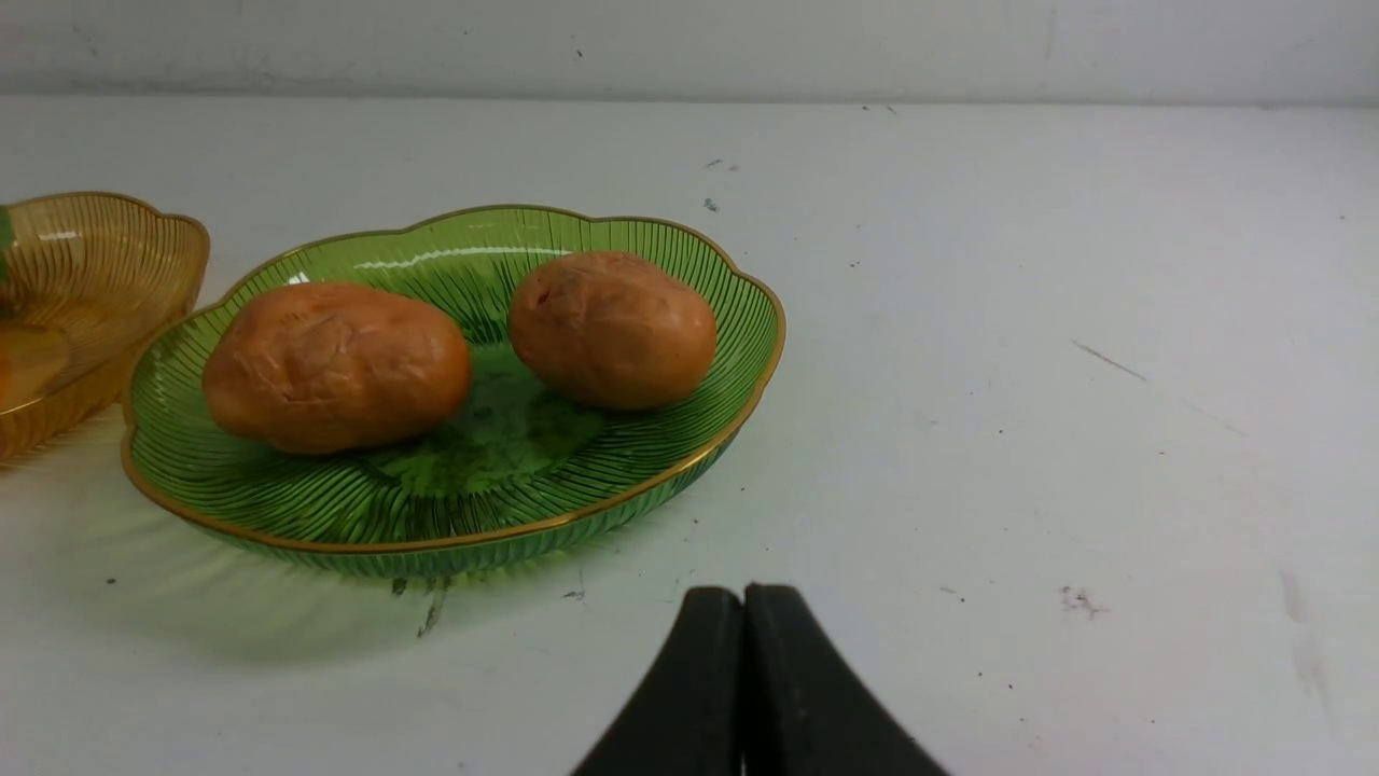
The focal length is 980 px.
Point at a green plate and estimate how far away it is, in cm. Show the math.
Position in the image: (453, 518)
Opposite edges: (124, 468), (785, 331)
Size in pixels = √((785 − 124)² + (468 − 331)²) = 675 px
Physical size ≈ 23.5 cm
Depth = focal length × physical size ÷ size in pixels = 980 × 23.5 ÷ 675 = 34.1 cm
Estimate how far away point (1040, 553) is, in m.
0.338
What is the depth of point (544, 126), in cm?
70.6
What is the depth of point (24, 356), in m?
0.445
